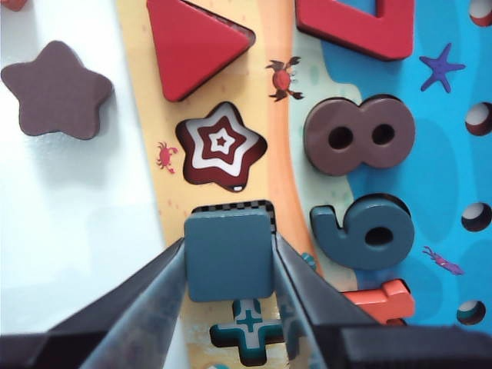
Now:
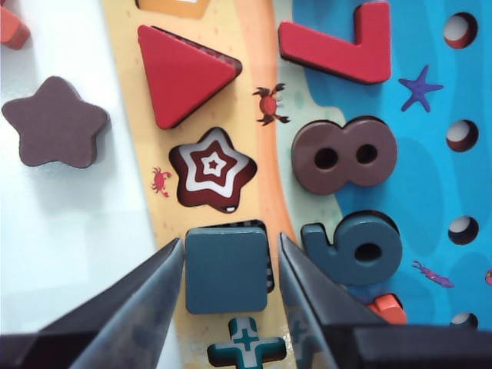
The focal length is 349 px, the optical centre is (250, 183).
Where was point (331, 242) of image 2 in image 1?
[341, 225]
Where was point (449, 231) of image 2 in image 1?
[462, 218]
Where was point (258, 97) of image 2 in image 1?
[271, 70]
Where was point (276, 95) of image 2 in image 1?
[290, 69]
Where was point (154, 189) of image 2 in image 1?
[159, 165]
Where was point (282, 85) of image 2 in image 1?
[297, 59]
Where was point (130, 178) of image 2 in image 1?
[134, 153]
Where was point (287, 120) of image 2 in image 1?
[301, 96]
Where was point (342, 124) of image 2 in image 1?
[358, 103]
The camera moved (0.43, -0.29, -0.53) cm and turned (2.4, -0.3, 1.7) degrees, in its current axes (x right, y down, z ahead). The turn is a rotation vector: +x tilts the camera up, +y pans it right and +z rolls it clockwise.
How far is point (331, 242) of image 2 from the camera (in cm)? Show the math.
Same point in image 1: (341, 225)
Lens distortion: small
Without the rotation = (341, 225) rotated by (-2.4, 0.3, -1.7) degrees = (345, 237)
Shift in x = 345 − 331 = 14 px
Pixels from centre = 345 − 250 = 95 px
Depth = (focal length × move right − pixels from centre × move ahead) / shift = (349 × 0.43 − 95 × (-0.53)) / 14 = (150.07 − (-50.35)) / 14 = 200.42 / 14 = 14.3 cm
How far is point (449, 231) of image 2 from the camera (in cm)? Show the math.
Same point in image 1: (462, 218)
Lens distortion: small
Without the rotation = (462, 218) rotated by (-2.4, 0.3, -1.7) degrees = (467, 227)
Shift in x = 467 − 449 = 18 px
Pixels from centre = 467 − 250 = 217 px
Depth = (focal length × move right − pixels from centre × move ahead) / shift = (349 × 0.43 − 217 × (-0.53)) / 18 = (150.07 − (-115.01)) / 18 = 265.08 / 18 = 14.7 cm
